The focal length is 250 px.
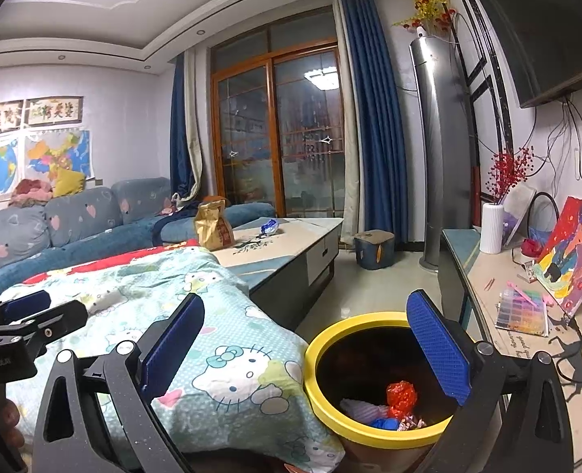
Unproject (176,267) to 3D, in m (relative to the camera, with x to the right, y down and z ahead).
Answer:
(-0.278, 0.076, 0.558)

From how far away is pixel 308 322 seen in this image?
126.2 cm

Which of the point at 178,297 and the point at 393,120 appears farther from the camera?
the point at 393,120

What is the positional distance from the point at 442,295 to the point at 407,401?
0.859 metres

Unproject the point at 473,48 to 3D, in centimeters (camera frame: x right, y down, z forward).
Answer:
(117.6, -122.3, 93.0)

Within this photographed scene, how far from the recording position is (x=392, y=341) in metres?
0.396

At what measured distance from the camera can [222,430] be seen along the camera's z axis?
19.7 centimetres

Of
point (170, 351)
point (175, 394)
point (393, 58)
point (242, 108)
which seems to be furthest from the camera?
point (242, 108)

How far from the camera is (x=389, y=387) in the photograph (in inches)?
15.57

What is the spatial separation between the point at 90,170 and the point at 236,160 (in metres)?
1.932

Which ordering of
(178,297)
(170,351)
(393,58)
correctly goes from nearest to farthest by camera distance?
(170,351)
(178,297)
(393,58)

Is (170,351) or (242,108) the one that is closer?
(170,351)

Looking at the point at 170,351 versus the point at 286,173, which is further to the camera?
the point at 286,173

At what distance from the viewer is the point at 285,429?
0.236 metres

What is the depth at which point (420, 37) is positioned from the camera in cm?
121.0

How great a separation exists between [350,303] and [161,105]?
12.014ft

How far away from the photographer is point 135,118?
2.759 m

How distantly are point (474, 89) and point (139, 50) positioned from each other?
363.6 centimetres

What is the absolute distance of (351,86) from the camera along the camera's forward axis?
1.804m

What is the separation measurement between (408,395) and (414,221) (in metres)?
1.891

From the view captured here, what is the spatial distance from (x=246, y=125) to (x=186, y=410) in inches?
115.17

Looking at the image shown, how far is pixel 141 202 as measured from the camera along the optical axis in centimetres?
268.4

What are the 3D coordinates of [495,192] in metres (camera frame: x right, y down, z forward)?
(0.832, -0.172, 0.752)
